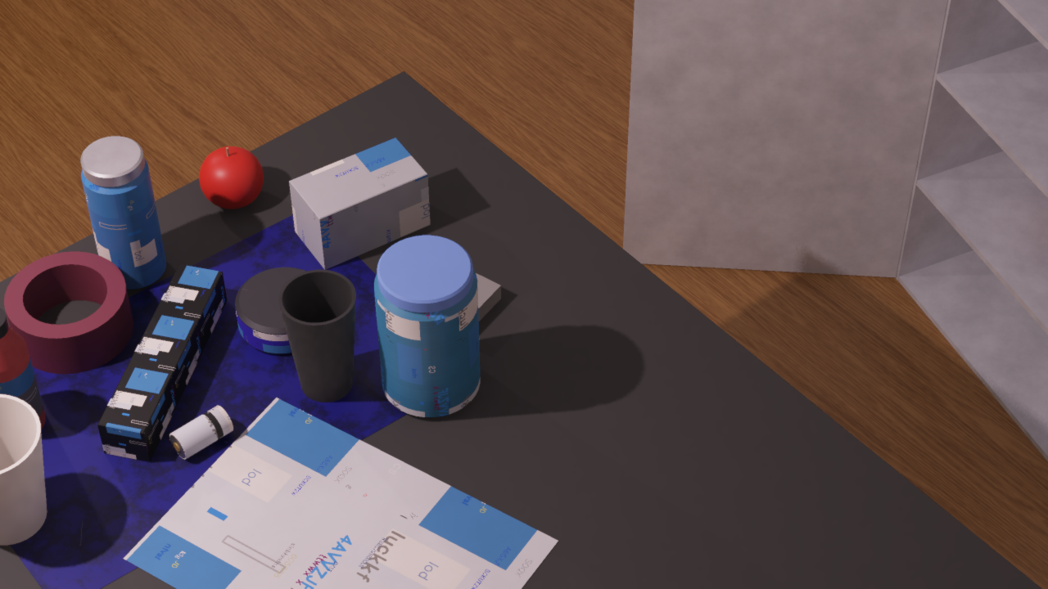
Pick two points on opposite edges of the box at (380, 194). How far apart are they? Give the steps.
Real size ≈ 14.0 cm
Edges: (294, 230), (427, 175)
Size in pixels = √((427 − 294)² + (230 − 175)²) = 144 px
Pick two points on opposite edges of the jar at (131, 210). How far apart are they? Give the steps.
Real size ≈ 5.9 cm
Edges: (90, 219), (154, 206)
Size in pixels = √((154 − 90)² + (219 − 206)²) = 65 px
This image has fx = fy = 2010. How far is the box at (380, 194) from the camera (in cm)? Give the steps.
Depth = focal length × real size / size in pixels = 2010 × 14.0 / 144 = 195.4 cm
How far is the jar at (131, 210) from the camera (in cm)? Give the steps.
Depth = focal length × real size / size in pixels = 2010 × 5.9 / 65 = 182.4 cm
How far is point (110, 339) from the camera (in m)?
1.81
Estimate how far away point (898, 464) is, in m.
2.71
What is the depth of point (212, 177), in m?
1.93
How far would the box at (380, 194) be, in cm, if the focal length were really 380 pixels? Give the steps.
Depth = focal length × real size / size in pixels = 380 × 14.0 / 144 = 36.9 cm
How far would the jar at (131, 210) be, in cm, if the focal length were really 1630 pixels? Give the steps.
Depth = focal length × real size / size in pixels = 1630 × 5.9 / 65 = 148.0 cm
